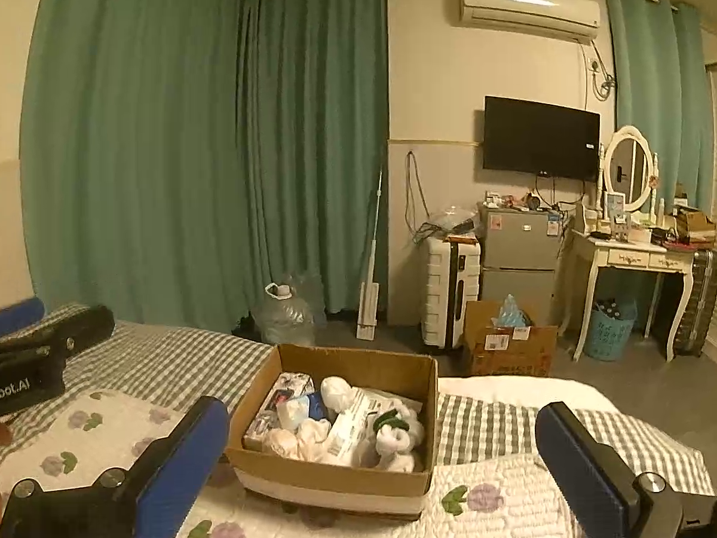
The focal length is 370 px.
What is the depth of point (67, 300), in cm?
92.5
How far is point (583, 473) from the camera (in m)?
0.07
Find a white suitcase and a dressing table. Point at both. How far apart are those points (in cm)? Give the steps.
White suitcase: at (450, 290), depth ~ 183.9 cm
Dressing table: at (636, 263), depth ~ 163.7 cm
Gap in the image plane ~ 102.8 cm
Depth gap = 183.9 - 163.7 = 20.2 cm
Distance = sqrt(gap in the image plane**2 + depth gap**2) = sqrt(102.8**2 + 20.2**2) = 104.8 cm
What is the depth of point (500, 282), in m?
1.82
